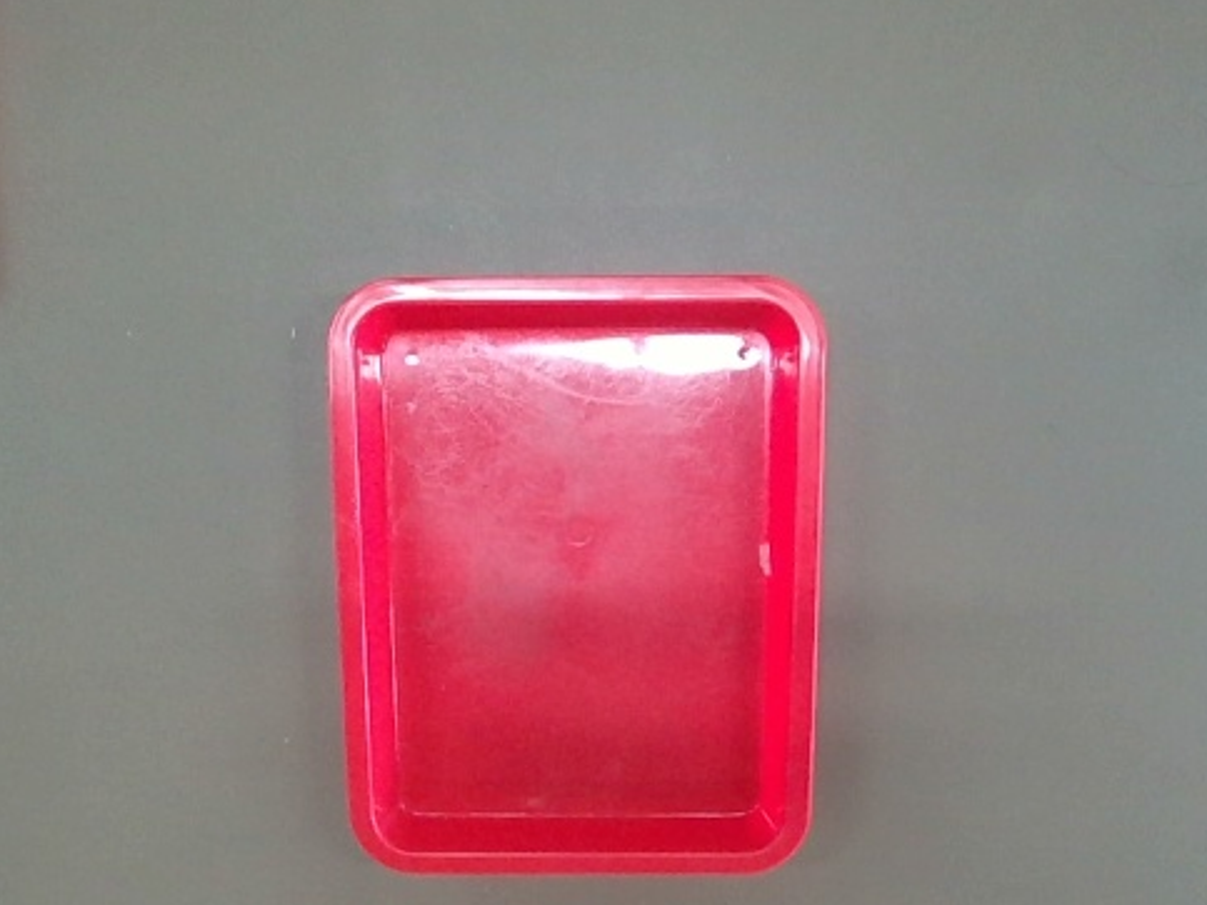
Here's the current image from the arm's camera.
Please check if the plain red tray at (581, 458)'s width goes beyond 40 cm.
no
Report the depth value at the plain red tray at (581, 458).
0.554 m
